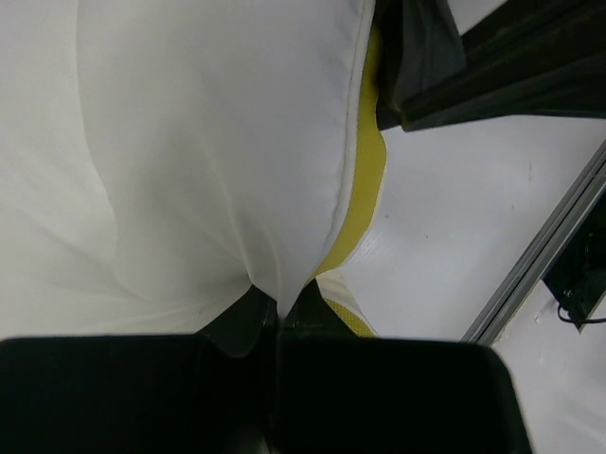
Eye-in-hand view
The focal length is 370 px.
camera to the point at (x=564, y=370) longer than camera to the point at (x=405, y=350)? Return a boolean.

True

From where this photo was taken, how far away is the point at (x=566, y=406)? Tell me briefly.

That's 554 millimeters.

At what distance from the camera does the metal rail at (x=544, y=241) appear? Tell me briefly.

It's roughly 513 millimeters from the lens.

What's the z-distance of the point at (x=329, y=315) from the camera? Tell me briefly.

Roughly 92 millimeters.

nearer the camera? the point at (x=529, y=79) or the point at (x=76, y=86)
Tell me briefly.

That would be the point at (x=529, y=79).

How far is the point at (x=540, y=13) from where the picture was taken? Tell me briefly.

The camera is 71 millimeters from the point at (x=540, y=13).

Between the point at (x=540, y=13) and the metal rail at (x=544, y=241), how far is it? Tell me briefly.

It comes to 532 millimeters.

